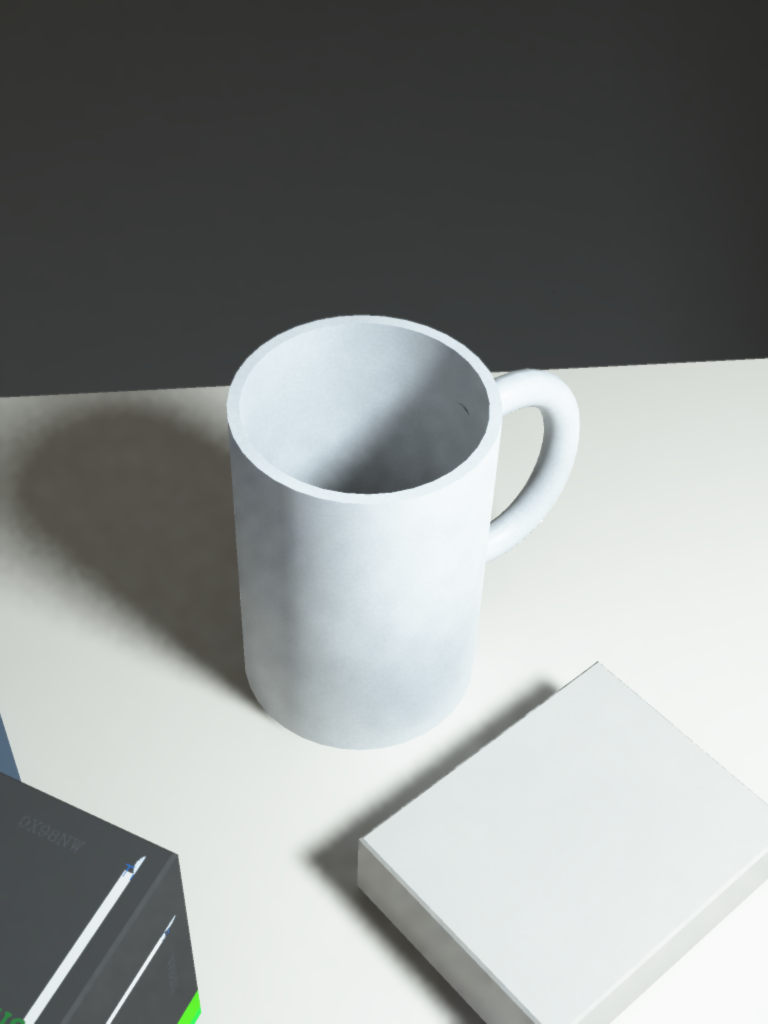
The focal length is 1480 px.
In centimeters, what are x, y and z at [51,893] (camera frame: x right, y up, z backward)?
(-6.5, -7.4, -28.8)

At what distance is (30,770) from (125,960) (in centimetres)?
11.8

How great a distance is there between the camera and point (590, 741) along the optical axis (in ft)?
1.241

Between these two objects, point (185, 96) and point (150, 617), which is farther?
point (185, 96)

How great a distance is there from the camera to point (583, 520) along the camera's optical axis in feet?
1.522

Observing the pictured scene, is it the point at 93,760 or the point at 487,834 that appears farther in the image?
the point at 93,760

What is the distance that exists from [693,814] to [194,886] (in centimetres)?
12.6

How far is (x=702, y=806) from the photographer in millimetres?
366

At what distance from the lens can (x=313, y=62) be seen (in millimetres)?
1873

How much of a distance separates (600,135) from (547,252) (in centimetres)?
24.6

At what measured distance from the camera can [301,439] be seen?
1.304ft

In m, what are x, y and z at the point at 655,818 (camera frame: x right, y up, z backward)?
(0.067, -0.075, -0.363)

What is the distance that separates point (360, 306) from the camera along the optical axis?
1545 mm

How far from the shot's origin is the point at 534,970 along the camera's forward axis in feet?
1.100

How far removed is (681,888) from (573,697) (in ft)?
0.193

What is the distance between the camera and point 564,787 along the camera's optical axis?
36.9 centimetres

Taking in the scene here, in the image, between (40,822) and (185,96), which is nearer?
(40,822)

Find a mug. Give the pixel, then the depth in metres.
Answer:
(384, 564), 0.347 metres
